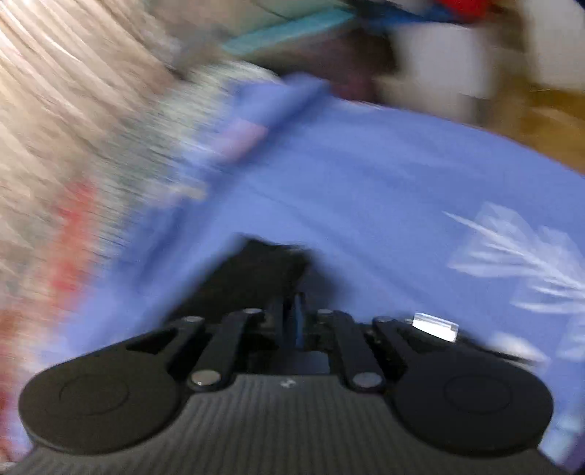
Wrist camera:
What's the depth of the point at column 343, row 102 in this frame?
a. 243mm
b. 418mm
b. 418mm
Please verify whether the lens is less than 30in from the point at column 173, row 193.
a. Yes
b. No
a. Yes
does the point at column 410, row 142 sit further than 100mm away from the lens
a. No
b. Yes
b. Yes
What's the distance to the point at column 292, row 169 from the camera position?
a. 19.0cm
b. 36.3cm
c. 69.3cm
b. 36.3cm
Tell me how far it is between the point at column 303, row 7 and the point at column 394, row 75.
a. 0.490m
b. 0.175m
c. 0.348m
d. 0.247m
b. 0.175m
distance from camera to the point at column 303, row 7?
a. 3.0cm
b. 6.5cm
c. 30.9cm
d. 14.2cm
c. 30.9cm
